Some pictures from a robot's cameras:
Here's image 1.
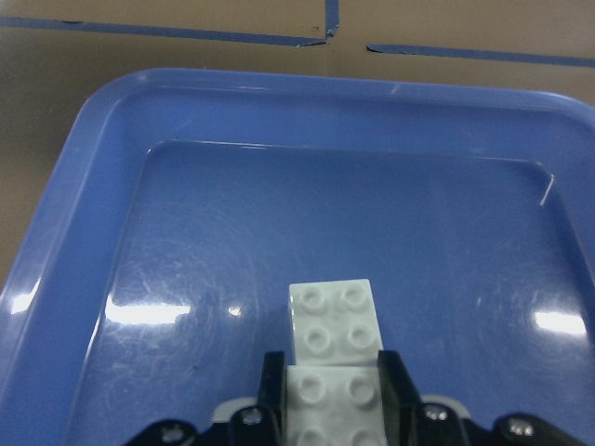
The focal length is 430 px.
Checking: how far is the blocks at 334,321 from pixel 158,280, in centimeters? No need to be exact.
8
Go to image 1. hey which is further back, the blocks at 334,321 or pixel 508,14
pixel 508,14
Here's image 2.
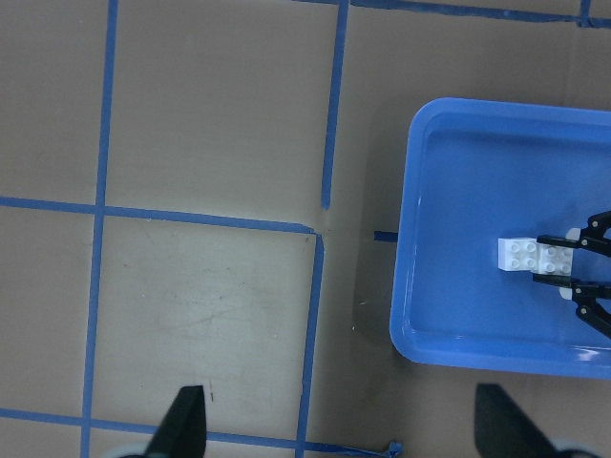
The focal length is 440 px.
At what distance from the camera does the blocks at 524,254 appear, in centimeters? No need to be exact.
45
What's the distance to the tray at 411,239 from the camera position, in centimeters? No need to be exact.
44
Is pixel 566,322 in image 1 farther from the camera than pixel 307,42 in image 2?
no
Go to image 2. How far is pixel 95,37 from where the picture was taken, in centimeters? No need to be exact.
47
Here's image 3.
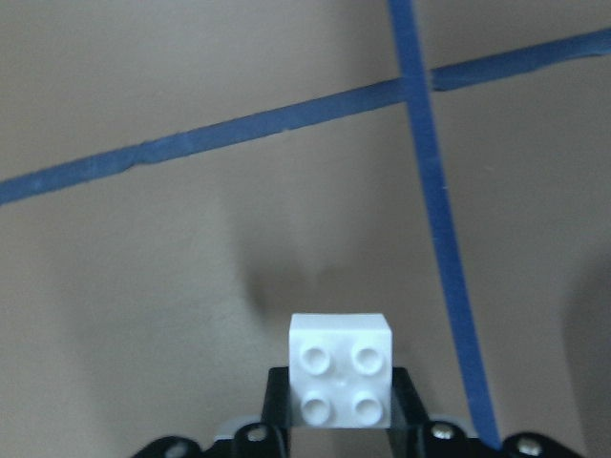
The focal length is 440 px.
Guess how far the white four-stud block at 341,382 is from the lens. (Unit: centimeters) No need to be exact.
14
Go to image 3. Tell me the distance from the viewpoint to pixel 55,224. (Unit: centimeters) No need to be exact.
20
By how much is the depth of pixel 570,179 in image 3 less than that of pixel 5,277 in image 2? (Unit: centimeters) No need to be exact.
30
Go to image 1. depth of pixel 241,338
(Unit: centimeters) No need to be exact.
17
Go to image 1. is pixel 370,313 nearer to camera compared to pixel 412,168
yes
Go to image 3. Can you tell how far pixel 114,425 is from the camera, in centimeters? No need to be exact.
20
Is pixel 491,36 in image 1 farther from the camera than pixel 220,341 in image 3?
yes
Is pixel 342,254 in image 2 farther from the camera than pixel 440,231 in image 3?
yes
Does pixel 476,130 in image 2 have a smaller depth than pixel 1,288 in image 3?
no
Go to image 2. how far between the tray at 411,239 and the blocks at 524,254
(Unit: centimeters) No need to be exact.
12
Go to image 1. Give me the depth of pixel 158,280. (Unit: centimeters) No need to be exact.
19
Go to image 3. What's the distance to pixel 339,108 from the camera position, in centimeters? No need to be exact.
19
